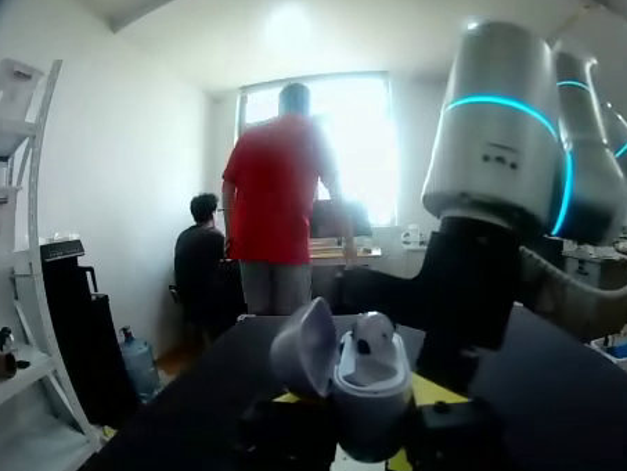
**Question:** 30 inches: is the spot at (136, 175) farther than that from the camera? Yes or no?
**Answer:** Yes.

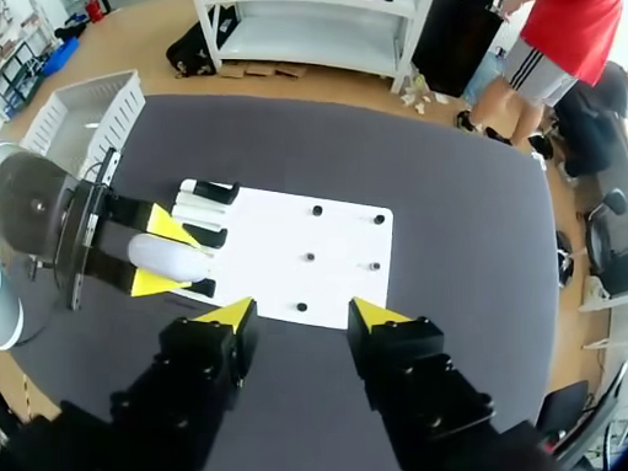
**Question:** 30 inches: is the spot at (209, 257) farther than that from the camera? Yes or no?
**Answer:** No.

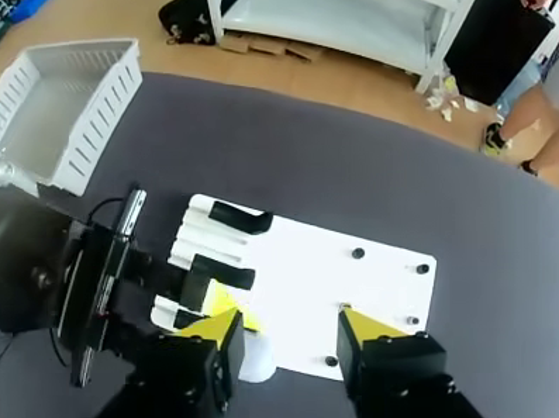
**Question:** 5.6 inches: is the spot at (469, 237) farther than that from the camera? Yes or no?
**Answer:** Yes.

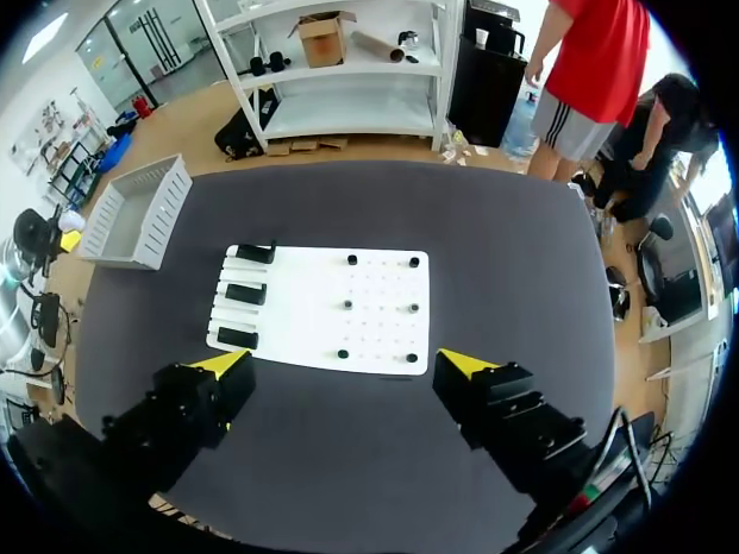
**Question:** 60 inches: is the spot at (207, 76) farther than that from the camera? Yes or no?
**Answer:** Yes.

